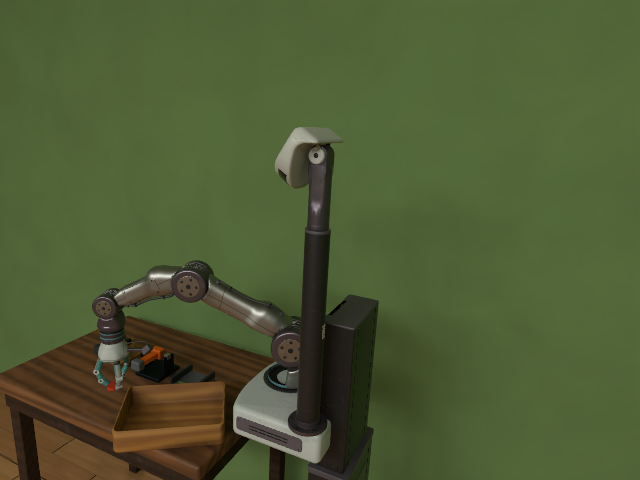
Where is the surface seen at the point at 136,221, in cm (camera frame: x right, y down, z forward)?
(-82.4, -8.3, 197.7)

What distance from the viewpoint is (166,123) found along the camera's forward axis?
1793 mm

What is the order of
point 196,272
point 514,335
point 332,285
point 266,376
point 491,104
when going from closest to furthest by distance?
point 196,272 < point 266,376 < point 491,104 < point 514,335 < point 332,285

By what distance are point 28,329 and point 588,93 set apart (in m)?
2.868

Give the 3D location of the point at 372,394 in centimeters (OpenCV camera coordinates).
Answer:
(19.8, 58.2, 166.0)

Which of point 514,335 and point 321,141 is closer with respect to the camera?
point 321,141

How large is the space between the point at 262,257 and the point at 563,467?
125.2 centimetres

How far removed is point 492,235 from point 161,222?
1.345 metres

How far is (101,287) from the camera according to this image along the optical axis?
7.117ft

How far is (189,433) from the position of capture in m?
1.236

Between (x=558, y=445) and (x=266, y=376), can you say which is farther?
(x=558, y=445)

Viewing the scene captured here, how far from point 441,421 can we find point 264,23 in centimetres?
153.0

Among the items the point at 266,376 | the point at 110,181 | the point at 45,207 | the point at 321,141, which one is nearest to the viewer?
the point at 321,141

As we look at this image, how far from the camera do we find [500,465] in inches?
59.42

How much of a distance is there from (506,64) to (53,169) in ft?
6.659

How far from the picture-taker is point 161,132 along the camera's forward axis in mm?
1813

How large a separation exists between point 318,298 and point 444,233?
0.682 meters

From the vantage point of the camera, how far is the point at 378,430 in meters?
1.682

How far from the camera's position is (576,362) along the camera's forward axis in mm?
1340

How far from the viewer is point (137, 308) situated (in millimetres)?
2094

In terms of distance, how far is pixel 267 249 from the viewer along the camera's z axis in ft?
5.637

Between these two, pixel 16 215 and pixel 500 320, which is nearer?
pixel 500 320

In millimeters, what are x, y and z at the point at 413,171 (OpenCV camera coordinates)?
(302, -221, 1422)
